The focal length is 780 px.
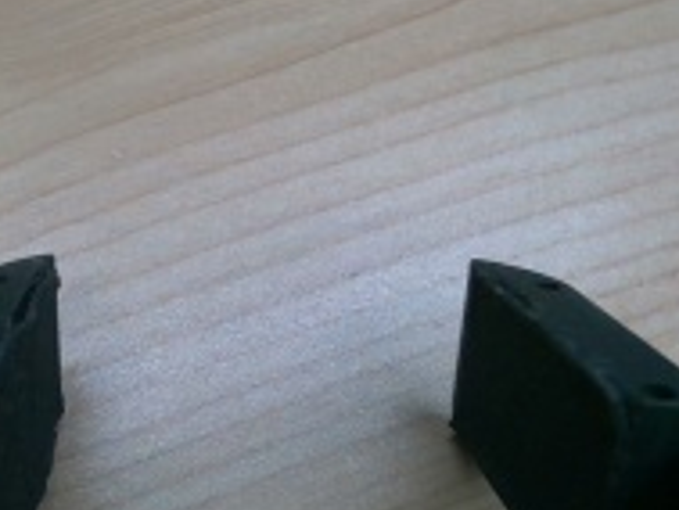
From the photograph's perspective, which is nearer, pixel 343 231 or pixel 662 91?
pixel 343 231

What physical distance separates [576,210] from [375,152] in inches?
1.33

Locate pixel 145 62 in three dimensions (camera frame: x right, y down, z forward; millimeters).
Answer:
(-35, -35, 139)

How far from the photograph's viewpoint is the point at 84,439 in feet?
0.33

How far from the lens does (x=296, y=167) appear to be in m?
0.13

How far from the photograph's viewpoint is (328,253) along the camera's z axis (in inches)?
4.88

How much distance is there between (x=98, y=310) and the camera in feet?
0.36

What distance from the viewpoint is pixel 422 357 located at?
117 millimetres

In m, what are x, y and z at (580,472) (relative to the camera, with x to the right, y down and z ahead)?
(0.021, 0.019, 0.074)

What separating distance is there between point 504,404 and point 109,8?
0.345 feet

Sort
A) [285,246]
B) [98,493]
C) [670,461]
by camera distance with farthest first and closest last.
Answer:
[285,246] → [98,493] → [670,461]

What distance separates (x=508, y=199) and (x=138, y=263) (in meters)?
0.06

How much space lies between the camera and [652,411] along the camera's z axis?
6.8 centimetres

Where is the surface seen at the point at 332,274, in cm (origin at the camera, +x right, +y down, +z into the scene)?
(-0.2, 0.3, 12.2)

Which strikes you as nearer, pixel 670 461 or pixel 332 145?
pixel 670 461

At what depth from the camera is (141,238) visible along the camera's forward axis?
119mm

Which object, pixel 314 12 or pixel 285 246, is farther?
pixel 314 12

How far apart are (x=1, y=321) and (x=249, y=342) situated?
0.153ft

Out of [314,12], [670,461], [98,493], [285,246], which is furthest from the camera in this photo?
[314,12]

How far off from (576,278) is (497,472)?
0.05 meters

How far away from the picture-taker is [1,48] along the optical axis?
135 millimetres

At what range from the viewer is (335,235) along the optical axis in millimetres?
126

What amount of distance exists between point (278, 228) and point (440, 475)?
44 millimetres
